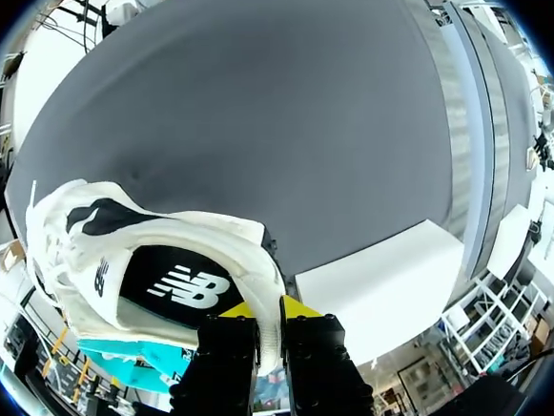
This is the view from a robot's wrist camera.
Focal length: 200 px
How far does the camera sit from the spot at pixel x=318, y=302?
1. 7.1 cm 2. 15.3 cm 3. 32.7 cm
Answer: 3
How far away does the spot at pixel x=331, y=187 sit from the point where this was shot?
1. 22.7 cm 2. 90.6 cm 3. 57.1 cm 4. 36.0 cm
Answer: 4
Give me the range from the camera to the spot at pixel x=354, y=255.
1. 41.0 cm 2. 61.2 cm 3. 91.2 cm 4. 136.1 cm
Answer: 1
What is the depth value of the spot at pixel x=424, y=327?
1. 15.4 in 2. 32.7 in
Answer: 1
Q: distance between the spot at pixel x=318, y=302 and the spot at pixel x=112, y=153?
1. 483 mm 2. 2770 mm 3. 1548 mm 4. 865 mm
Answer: 1
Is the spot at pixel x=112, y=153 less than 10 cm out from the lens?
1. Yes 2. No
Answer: 2
